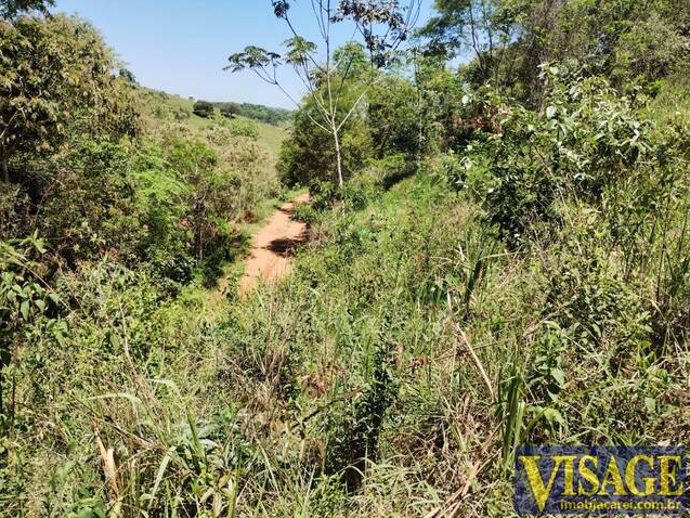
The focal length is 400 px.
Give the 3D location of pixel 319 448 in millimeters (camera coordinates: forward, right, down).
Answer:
(2367, -153, 1119)

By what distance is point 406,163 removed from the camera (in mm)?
17675

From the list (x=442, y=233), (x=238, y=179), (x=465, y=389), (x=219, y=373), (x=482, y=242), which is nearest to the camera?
(x=465, y=389)

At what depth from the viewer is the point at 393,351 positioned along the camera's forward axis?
2.54 metres

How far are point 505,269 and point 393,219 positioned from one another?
506 cm

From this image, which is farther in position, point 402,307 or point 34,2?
point 34,2

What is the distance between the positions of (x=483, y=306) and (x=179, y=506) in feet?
7.33

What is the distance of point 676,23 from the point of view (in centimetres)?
1232

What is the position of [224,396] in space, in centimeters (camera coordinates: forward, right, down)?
(267, -80, 91)

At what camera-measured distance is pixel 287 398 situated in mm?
2822

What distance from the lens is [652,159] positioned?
9.80 ft

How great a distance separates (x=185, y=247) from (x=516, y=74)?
16428 millimetres

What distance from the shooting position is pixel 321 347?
3.27 meters

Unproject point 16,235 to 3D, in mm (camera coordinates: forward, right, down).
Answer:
(8406, -6903, -490)

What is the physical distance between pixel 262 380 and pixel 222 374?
43 cm

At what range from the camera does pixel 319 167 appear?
53.5 ft

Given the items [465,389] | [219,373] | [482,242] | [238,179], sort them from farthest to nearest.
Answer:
[238,179] → [482,242] → [219,373] → [465,389]

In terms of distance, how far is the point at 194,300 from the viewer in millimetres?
7805

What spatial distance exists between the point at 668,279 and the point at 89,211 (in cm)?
1021

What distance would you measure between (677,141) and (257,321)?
366 cm

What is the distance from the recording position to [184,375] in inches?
111
